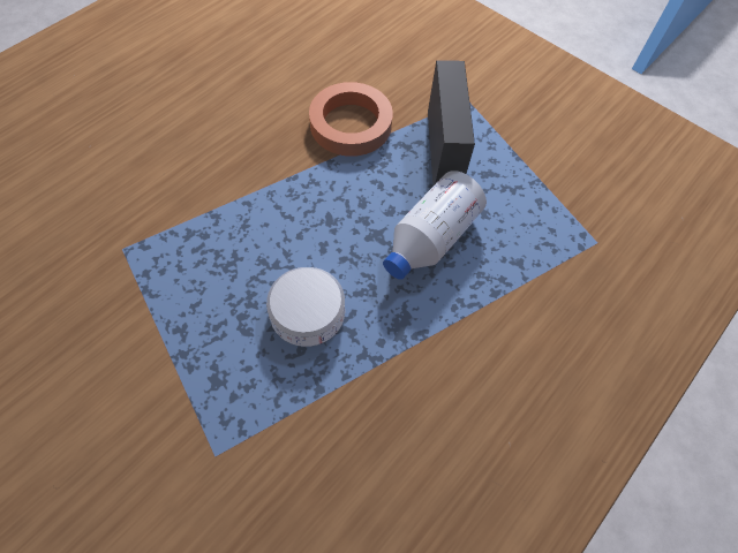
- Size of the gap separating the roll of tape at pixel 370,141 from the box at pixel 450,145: 51mm
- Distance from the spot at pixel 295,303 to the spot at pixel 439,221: 184mm
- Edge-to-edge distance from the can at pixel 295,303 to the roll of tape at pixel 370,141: 192mm
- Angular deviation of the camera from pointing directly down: 29 deg
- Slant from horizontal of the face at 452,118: 0 deg
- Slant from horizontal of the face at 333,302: 1 deg
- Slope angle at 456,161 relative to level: 90 deg
